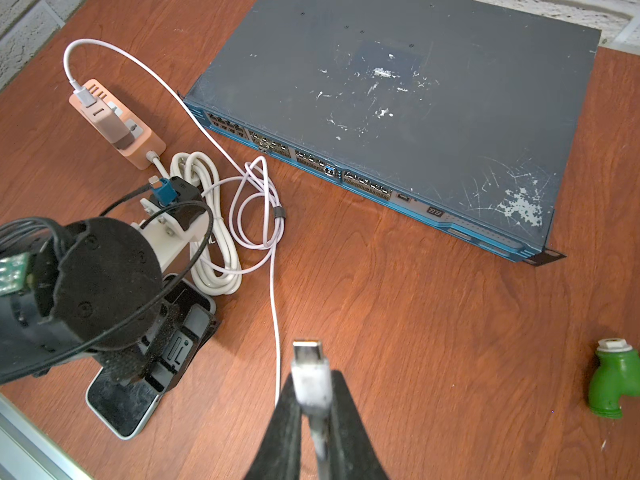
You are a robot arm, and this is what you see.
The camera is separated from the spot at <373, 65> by 35 cm.
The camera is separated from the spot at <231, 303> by 31 cm.
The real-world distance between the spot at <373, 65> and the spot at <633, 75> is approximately 35 cm.
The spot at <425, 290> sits 30 cm from the camera.
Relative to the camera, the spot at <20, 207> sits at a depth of 38 cm.
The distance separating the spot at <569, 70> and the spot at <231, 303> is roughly 47 cm.
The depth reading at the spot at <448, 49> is 34 cm.
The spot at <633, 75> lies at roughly 36 cm from the camera.
